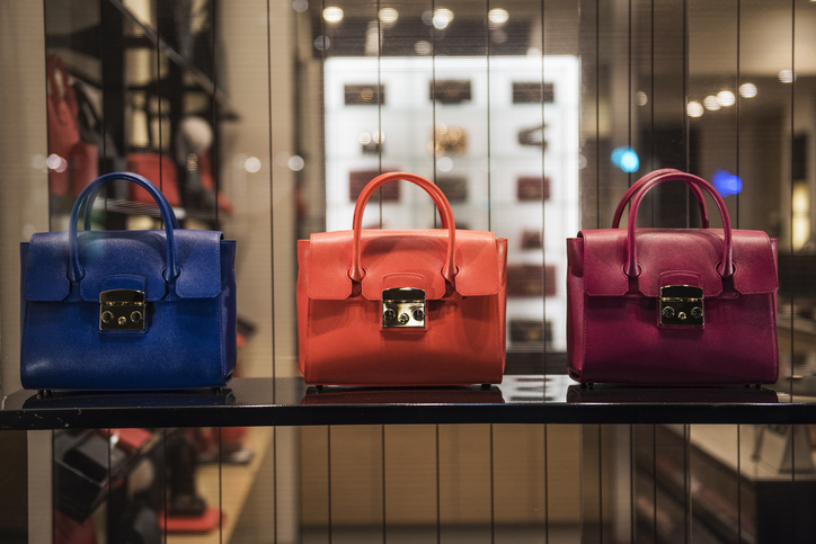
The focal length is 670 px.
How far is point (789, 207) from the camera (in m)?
1.105
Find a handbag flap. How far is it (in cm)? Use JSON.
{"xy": [677, 260], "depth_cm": 84.8}
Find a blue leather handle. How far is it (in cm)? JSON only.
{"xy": [92, 193], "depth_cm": 91.7}
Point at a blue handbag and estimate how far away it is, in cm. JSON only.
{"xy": [126, 305], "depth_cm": 83.1}
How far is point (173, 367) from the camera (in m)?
0.838
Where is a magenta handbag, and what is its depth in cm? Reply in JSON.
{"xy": [671, 301], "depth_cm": 83.7}
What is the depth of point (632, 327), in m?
0.847
